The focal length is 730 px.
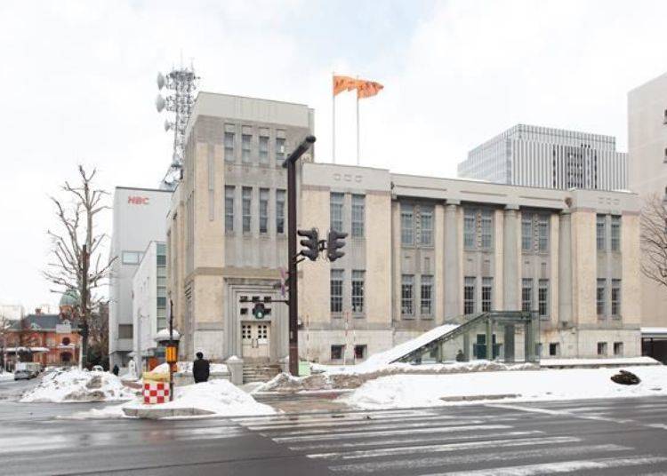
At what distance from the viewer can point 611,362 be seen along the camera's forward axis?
4344cm

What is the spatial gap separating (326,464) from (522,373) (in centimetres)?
1939

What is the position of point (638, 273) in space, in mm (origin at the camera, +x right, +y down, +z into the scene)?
(22057, 2544, 52625)

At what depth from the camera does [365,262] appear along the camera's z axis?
44969 mm

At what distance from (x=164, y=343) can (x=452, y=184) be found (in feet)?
81.3

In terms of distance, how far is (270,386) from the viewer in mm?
30359

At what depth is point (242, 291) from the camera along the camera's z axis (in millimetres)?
42000

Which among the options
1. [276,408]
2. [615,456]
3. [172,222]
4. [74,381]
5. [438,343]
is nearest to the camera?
[615,456]

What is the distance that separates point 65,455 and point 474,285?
38590 millimetres

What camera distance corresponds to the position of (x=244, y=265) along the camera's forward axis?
139 ft

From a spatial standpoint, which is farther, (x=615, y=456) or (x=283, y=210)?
(x=283, y=210)

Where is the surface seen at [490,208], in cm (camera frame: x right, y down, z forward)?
(1074, -204, 4972)

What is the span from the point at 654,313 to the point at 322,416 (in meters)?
65.0

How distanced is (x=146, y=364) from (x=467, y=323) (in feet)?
114

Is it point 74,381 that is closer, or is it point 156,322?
point 74,381

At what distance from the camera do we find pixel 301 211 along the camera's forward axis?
43.5 m

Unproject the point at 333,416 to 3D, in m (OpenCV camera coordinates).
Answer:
(0.01, 4.77, 19.34)

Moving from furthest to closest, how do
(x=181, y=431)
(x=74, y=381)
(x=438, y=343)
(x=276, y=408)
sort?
(x=438, y=343) > (x=74, y=381) > (x=276, y=408) > (x=181, y=431)

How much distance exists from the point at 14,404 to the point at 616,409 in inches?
889

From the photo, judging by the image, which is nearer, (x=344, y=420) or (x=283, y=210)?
(x=344, y=420)

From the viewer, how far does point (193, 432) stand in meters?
15.9

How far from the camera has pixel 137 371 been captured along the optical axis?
222ft

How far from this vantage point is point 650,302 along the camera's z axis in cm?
7606
